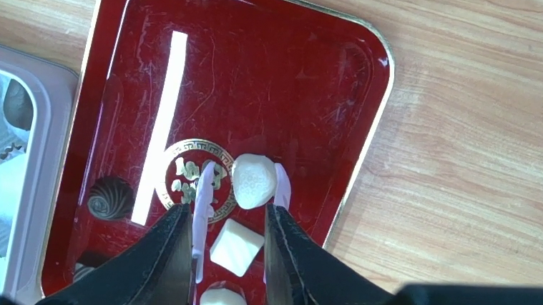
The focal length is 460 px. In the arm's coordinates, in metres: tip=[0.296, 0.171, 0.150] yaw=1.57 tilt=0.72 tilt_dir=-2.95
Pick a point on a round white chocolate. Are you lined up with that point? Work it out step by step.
Round white chocolate: at (254, 181)
Going straight down, the gripper lands at: (264, 150)
Error right in the image ≈ -0.005 m
Error up in the image ≈ -0.016 m
Image right, in the arm's axes = (cos(yaw), sin(yaw)) = (cos(1.57), sin(1.57)) = (0.001, 1.000)
Image up, in the arm's axes = (-sin(yaw), cos(yaw)) = (-1.000, 0.001)
Move = error right × image right + error up × image up = -0.005 × (0.001, 1.000) + (-0.016) × (-1.000, 0.001) = (0.016, -0.005) m
New position = tip + move = (0.296, 0.171) + (0.016, -0.005) = (0.312, 0.166) m
Distance to move = √(0.016² + (-0.005)²) = 0.017 m
Lined up (within 0.02 m)? 0.017 < 0.02, so yes
